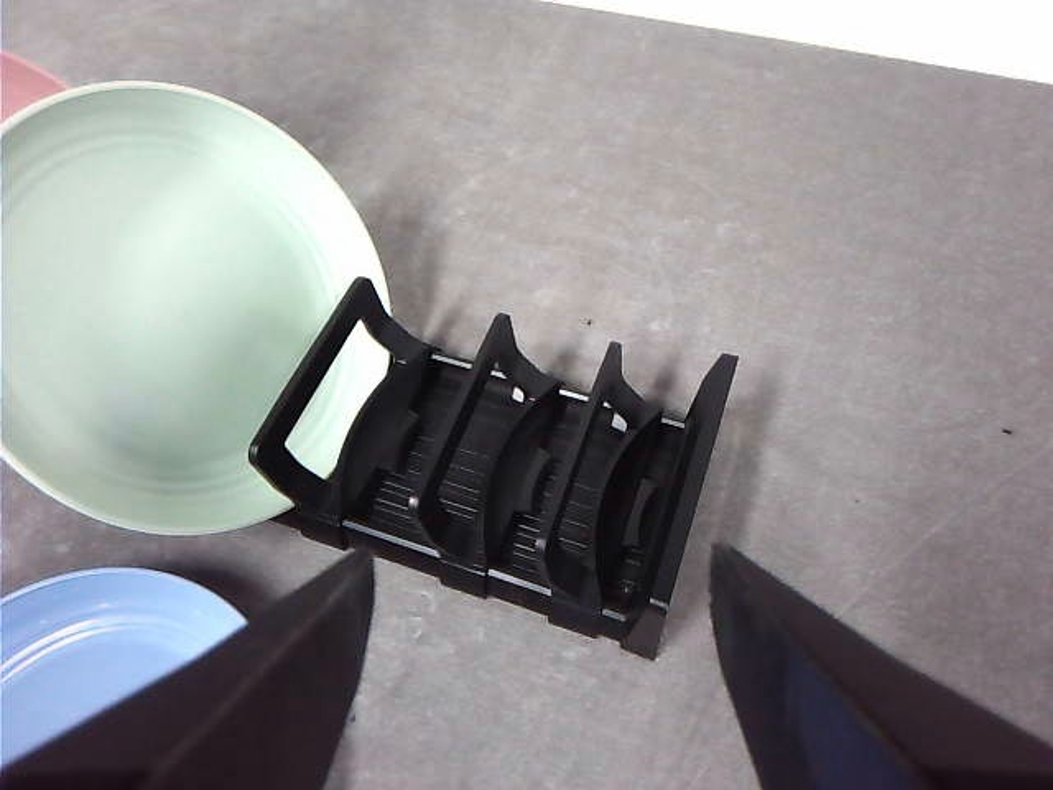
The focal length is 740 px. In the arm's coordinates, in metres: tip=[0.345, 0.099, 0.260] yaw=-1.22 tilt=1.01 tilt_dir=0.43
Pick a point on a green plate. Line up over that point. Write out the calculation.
Green plate: at (157, 303)
Going straight down, the gripper lands: below the image
Error right in the image ≈ -0.193 m
Error up in the image ≈ 0.186 m
Image right, in the arm's axes = (cos(yaw), sin(yaw)) = (cos(-1.22), sin(-1.22)) = (0.344, -0.939)
Image up, in the arm's axes = (-sin(yaw), cos(yaw)) = (0.939, 0.344)
Move = error right · image right + error up · image up = -0.193 · (0.344, -0.939) + 0.186 · (0.939, 0.344) = (0.108, 0.245) m
New position = tip + move = (0.345, 0.099) + (0.108, 0.245) = (0.453, 0.344) m
Distance to move = √(0.108² + 0.245²) = 0.268 m
Already lined up (within 0.02 m)? 0.268 ≥ 0.02, so no
